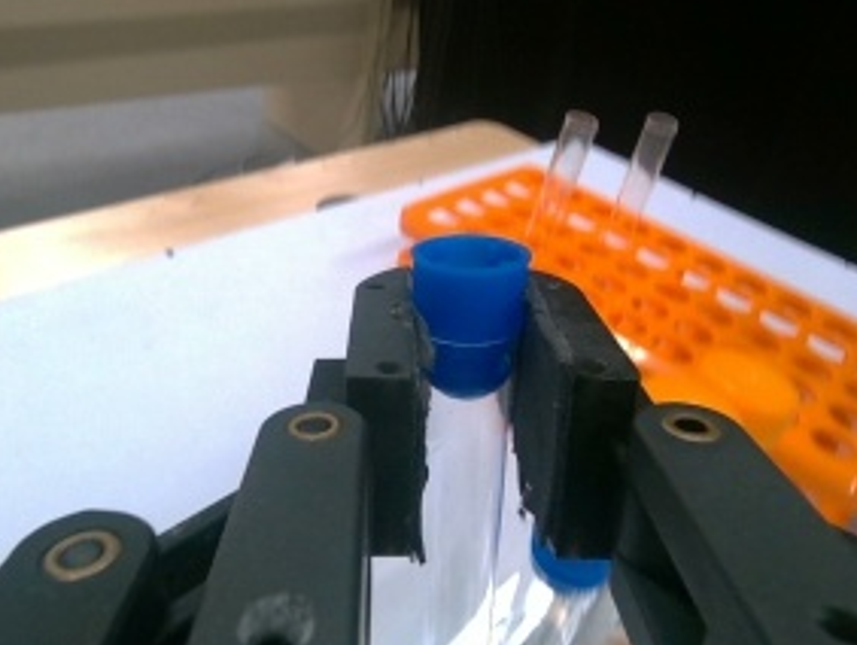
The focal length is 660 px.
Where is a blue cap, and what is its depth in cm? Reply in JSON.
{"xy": [490, 284], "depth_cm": 9.7}
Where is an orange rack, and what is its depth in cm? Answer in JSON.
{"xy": [819, 384], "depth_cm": 27.4}
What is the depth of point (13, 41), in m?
1.269
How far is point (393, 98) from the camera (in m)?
1.796
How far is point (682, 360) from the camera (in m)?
0.280
